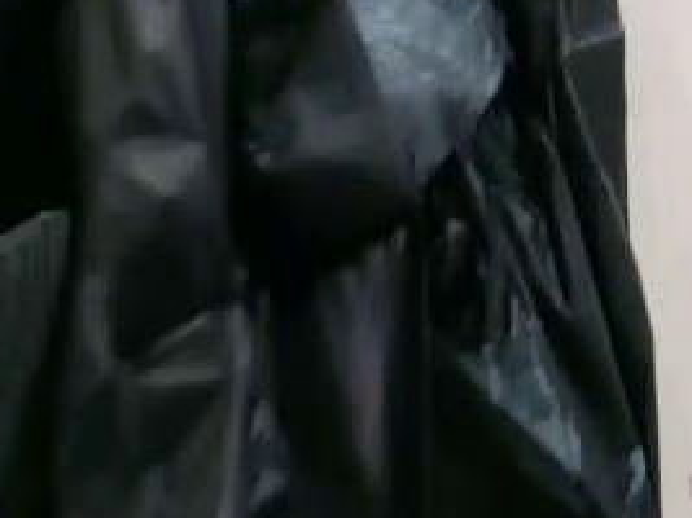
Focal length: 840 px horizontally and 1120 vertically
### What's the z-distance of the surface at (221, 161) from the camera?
Approx. 184 millimeters

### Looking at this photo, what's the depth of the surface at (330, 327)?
Approx. 195 millimeters

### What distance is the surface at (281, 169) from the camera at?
Approx. 187 millimeters

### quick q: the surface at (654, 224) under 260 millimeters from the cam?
No

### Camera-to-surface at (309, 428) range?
Approx. 197 millimeters

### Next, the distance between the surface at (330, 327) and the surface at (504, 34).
Approx. 91 millimeters

